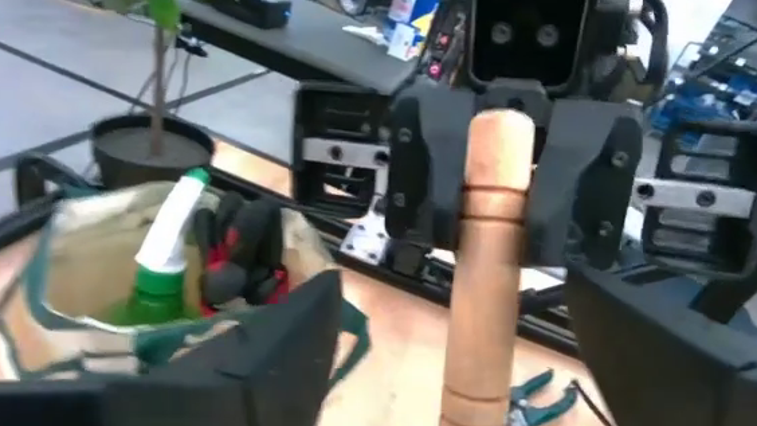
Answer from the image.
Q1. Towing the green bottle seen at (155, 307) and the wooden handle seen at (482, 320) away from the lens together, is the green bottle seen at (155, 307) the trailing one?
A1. no

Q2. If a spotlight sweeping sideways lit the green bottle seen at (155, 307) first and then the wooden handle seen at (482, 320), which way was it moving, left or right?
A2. right

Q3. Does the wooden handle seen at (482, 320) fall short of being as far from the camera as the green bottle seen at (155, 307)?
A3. yes

